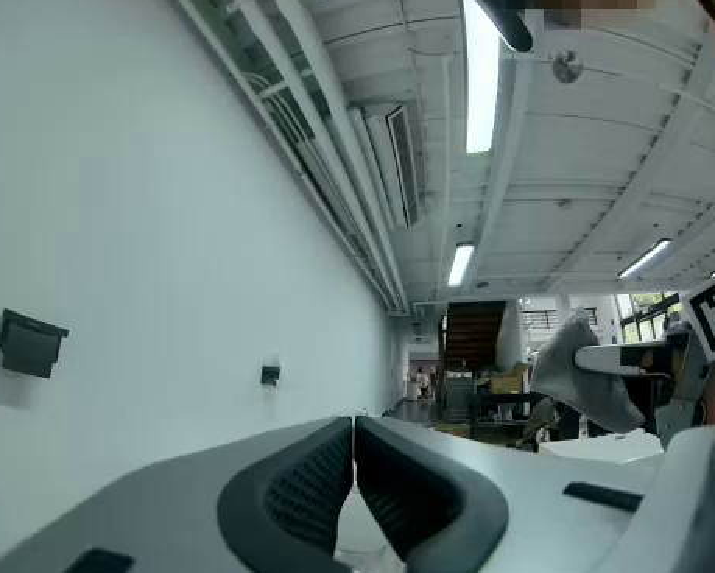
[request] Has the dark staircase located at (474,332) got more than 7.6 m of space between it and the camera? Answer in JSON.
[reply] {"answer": false}
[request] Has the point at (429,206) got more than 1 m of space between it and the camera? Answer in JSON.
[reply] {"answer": true}
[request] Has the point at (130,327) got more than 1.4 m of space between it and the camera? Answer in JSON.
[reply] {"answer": false}
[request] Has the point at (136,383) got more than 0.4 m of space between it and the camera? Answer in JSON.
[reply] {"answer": true}
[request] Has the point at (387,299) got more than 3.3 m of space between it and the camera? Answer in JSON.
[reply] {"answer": true}
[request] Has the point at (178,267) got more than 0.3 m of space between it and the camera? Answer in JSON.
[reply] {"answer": true}
